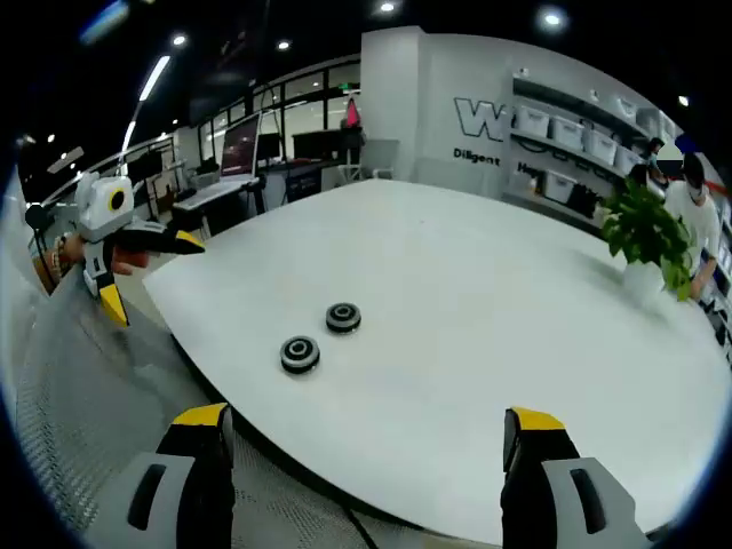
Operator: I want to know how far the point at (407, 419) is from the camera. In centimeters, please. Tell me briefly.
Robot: The point at (407, 419) sits 19.2 cm from the camera.
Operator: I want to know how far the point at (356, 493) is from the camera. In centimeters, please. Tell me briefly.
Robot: The point at (356, 493) sits 13.7 cm from the camera.
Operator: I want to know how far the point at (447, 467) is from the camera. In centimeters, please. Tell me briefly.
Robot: The point at (447, 467) sits 15.2 cm from the camera.
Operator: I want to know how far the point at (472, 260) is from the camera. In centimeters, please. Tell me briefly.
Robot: The point at (472, 260) sits 41.2 cm from the camera.
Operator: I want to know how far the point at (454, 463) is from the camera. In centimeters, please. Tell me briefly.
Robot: The point at (454, 463) sits 15.4 cm from the camera.
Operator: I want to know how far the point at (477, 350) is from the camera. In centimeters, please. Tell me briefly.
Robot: The point at (477, 350) sits 25.1 cm from the camera.
